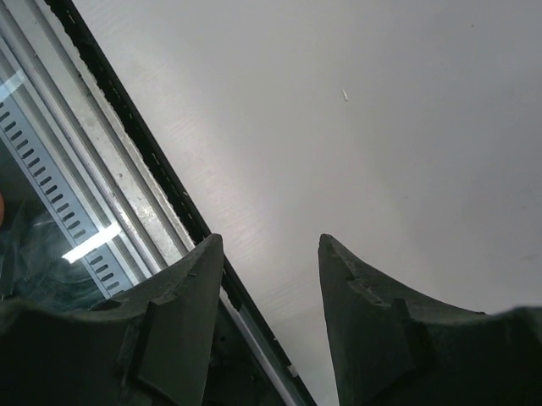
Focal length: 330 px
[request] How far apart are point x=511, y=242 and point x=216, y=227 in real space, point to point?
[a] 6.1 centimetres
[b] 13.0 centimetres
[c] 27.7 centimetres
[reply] c
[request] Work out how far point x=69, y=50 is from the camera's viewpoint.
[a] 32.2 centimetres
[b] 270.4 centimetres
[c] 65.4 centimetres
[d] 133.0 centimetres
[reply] a
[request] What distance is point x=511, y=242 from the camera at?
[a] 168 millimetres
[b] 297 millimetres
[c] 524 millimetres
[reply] b
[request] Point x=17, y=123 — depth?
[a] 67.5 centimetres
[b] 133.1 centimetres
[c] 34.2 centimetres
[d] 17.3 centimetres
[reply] c
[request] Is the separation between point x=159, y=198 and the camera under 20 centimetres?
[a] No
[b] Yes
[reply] a
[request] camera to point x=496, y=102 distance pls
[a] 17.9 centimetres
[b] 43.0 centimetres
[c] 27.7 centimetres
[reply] c
